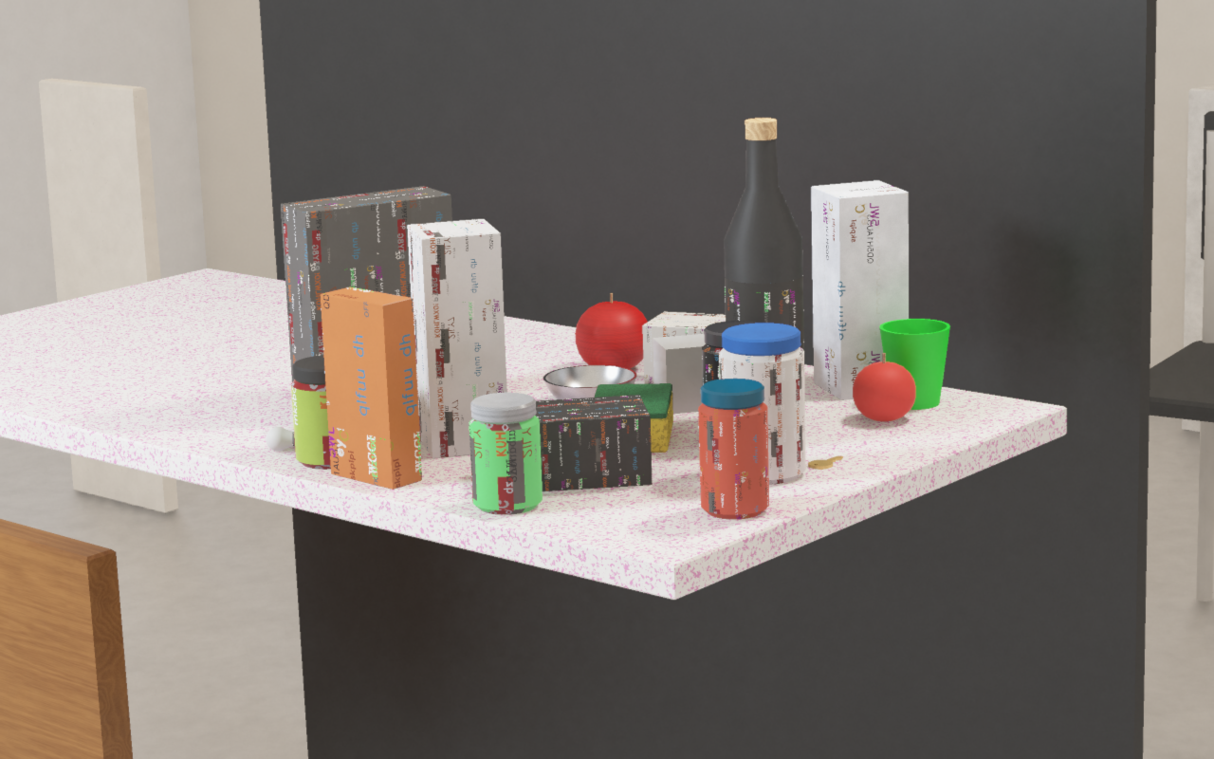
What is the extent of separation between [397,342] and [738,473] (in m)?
0.344

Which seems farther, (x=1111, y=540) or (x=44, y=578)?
(x=44, y=578)

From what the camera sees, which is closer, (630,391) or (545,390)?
(630,391)

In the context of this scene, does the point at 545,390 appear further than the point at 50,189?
No

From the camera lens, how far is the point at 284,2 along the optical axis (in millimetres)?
3408

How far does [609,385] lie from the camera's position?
8.452ft

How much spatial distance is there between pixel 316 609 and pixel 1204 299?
1680 millimetres

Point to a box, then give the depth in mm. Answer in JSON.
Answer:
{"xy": [855, 276], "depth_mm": 2621}

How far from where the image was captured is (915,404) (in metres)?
2.600

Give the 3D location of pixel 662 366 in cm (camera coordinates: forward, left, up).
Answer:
(261.9, -5.6, 1.3)

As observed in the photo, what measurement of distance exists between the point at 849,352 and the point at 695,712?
71.4 cm

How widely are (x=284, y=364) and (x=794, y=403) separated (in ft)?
2.442

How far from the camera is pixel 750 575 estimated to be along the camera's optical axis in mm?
3085

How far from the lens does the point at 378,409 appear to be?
7.800 feet

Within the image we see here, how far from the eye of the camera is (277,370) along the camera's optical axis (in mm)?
2852

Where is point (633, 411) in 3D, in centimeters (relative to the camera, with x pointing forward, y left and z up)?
(237.4, -2.4, -2.9)

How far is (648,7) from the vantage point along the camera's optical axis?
3.008 metres

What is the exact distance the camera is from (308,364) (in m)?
2.456
